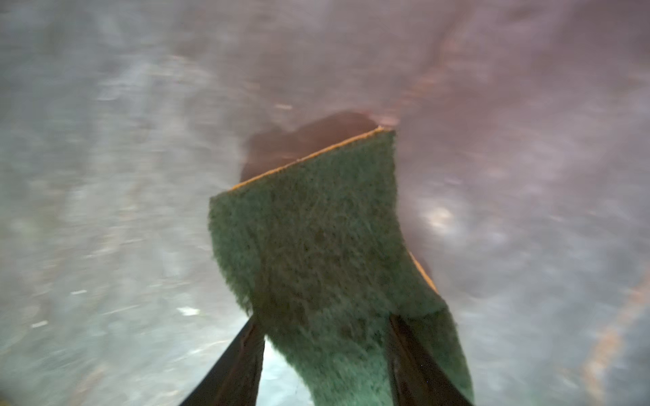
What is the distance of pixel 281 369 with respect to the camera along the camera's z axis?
120mm

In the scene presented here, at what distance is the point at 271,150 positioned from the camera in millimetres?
94

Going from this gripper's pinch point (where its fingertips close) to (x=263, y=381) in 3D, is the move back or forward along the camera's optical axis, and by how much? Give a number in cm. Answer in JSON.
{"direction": "forward", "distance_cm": 2.9}

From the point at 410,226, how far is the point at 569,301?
0.240ft

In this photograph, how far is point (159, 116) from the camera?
96 mm

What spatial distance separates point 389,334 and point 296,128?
0.083 m

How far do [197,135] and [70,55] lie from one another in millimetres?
59

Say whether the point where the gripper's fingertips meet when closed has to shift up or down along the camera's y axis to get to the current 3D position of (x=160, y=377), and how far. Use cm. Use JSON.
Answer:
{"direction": "down", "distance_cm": 4.5}

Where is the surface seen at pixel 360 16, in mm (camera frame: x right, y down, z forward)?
(14, -60, 80)

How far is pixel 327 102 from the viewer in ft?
0.287

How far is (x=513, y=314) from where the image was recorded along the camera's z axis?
100 millimetres

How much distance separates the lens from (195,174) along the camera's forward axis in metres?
0.100

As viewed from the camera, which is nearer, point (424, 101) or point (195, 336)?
point (424, 101)

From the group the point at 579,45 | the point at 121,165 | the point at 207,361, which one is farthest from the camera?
the point at 207,361

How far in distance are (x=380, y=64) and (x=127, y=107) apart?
104 mm

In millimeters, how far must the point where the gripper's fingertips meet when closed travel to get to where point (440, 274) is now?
55

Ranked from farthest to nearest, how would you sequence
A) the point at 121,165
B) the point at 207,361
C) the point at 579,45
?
the point at 207,361
the point at 121,165
the point at 579,45

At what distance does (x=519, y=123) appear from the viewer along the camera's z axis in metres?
0.082

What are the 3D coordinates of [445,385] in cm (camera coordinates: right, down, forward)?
(3.3, 4.6, 6.0)

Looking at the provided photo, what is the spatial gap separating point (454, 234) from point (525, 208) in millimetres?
27

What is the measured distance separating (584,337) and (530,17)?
0.123 m

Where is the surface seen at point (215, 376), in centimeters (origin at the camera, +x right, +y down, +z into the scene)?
(-3.0, 4.7, 6.4)

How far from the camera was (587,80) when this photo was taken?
0.253ft

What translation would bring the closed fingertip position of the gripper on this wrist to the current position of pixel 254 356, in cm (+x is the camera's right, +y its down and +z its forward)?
(-2.5, 0.3, -1.2)

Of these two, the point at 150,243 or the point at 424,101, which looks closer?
the point at 424,101

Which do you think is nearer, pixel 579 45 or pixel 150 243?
pixel 579 45

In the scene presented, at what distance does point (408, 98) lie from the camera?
84mm
